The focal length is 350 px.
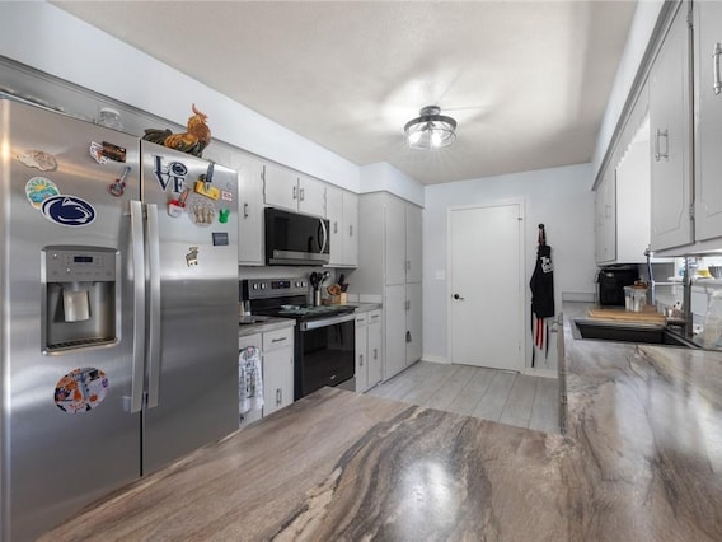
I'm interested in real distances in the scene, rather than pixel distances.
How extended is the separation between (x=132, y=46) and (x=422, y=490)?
2445 millimetres

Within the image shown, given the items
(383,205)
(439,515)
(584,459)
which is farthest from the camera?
(383,205)

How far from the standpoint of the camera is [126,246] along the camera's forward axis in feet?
4.74

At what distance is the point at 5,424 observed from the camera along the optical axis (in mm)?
1138

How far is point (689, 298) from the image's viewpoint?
208 centimetres

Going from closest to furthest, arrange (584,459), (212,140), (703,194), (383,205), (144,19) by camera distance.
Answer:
(584,459) → (703,194) → (144,19) → (212,140) → (383,205)

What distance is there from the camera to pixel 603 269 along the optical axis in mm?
3466

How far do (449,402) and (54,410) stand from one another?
118 inches

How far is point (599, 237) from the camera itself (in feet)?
11.4

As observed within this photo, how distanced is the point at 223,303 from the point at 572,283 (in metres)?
3.84

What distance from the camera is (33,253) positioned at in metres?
1.20

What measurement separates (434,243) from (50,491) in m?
4.35

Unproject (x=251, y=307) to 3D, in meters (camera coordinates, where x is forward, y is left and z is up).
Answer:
(2.95, 0.93, -0.31)

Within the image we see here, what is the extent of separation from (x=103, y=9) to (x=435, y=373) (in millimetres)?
4192

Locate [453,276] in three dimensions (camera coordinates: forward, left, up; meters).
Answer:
(4.71, -1.21, -0.07)

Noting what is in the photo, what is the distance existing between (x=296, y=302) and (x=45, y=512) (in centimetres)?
235

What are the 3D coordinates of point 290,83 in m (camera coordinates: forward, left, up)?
(2.28, 0.46, 1.22)

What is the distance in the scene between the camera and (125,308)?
1.44 m

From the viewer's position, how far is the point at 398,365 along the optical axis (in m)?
4.19

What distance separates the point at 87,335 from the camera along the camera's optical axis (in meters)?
1.39

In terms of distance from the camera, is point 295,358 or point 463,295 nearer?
point 295,358

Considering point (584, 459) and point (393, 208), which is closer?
point (584, 459)
